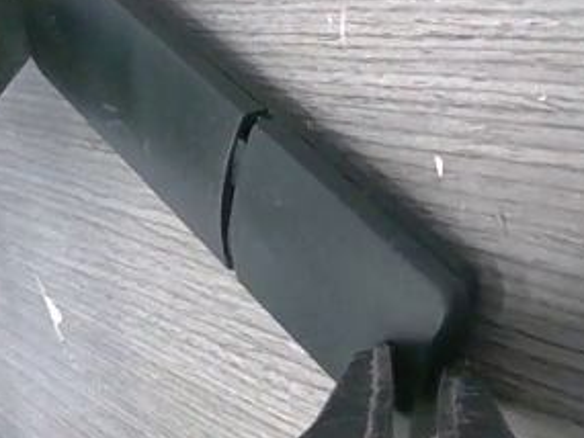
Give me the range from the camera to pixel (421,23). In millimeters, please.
144 millimeters
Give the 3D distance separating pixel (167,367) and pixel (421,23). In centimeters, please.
13.8 centimeters
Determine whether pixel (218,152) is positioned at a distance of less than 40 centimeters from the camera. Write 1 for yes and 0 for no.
1
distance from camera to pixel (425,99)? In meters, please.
0.146 meters
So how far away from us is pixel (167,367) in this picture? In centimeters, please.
24.9 centimeters
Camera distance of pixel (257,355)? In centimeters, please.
20.8 centimeters
